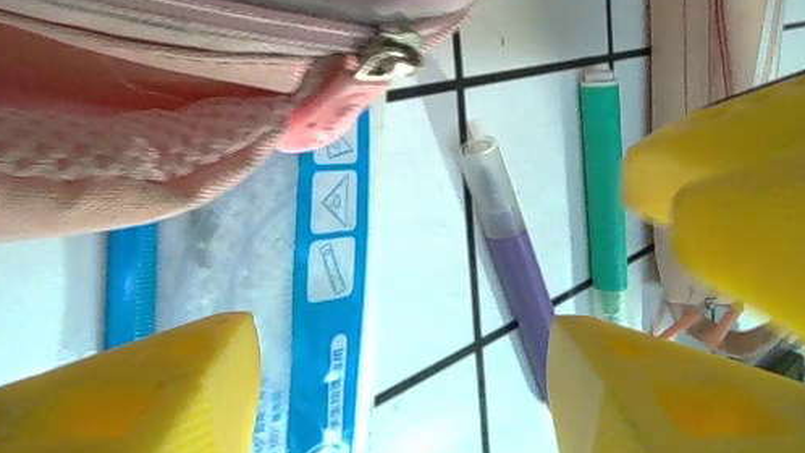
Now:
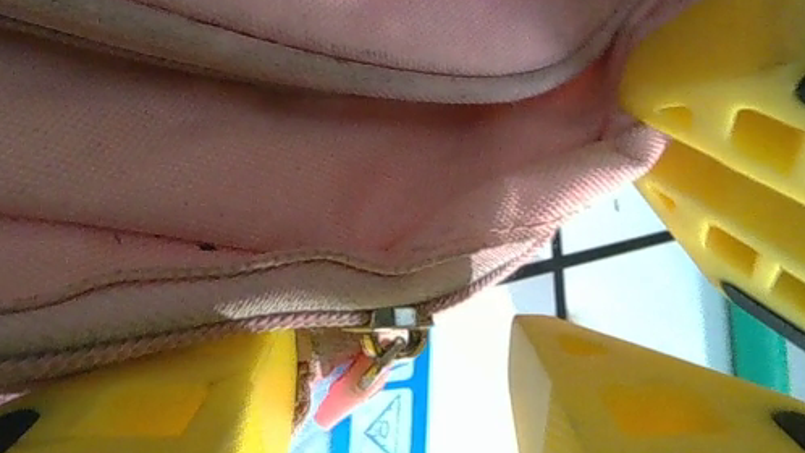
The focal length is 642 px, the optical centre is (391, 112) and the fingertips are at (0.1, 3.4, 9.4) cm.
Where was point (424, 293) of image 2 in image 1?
[415, 12]
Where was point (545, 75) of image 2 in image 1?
out of view
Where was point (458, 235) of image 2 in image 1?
out of view
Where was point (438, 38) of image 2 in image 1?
out of view
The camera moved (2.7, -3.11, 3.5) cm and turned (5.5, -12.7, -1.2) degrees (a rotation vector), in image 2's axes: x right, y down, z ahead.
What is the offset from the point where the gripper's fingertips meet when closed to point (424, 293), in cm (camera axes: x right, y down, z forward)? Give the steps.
Match in image 1: (415, 12)
Lens distortion: small
Corrected for the turn = (415, 12) rotated by (-5.5, 12.7, 1.2) degrees = (562, 74)
Disparity in y = 74 - 293 = -219 px
Pixels from centre = 74 - 112 = -38 px
Depth = (focal length * move down - pixels from centre * move ahead) / disparity = (642 * (-3.11) - (-38) * 3.5) / (-219) = (-1996.62 - (-133)) / (-219) = -1863.62 / (-219) = 8.5 cm
Right of the camera = (x - centre x) * depth / focal length = (424 - 391) * 8.5 / 642 = 0.4 cm
Down from the camera = (y - centre y) * depth / focal length = (293 - 112) * 8.5 / 642 = 2.4 cm
Offset = (right, down, depth) - fingertips = (0.4, 2.4, 8.5) - (0.1, 3.4, 9.4) = (0.3, -1.0, -0.9) cm
Is that point where the fingertips would close? maybe
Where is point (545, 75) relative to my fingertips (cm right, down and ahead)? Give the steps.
Match in image 1: out of view, so can't triangulate
Depth by eye: about 10.8 cm
Right of the camera = (x - centre x) * depth / focal length = (545 - 391) * 10.8 / 642 = 2.6 cm
Down from the camera = (y - centre y) * depth / focal length = (75 - 112) * 10.8 / 642 = -0.6 cm
Offset = (right, down, depth) - fingertips = (2.6, -0.6, 10.8) - (0.1, 3.4, 9.4) = (2.5, -4.0, 1.4) cm
Is that point where the fingertips would close? no
